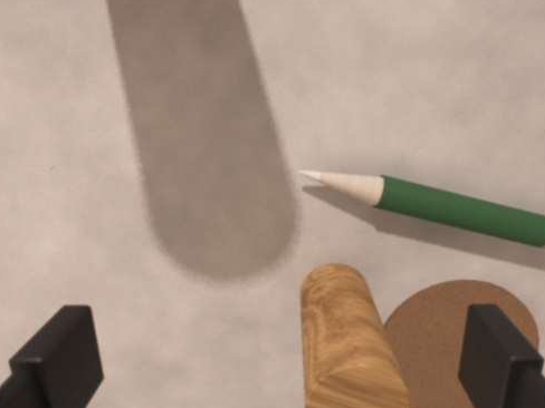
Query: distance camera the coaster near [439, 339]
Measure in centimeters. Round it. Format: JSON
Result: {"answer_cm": 24}
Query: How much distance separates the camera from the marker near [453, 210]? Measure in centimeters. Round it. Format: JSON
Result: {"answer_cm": 20}
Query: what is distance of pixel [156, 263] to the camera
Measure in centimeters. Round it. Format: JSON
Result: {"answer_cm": 23}
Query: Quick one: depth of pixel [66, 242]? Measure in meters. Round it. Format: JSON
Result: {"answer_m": 0.23}
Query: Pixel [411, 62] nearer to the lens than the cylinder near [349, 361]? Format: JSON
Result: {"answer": false}
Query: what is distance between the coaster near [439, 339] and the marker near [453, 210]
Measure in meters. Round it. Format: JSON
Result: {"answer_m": 0.09}
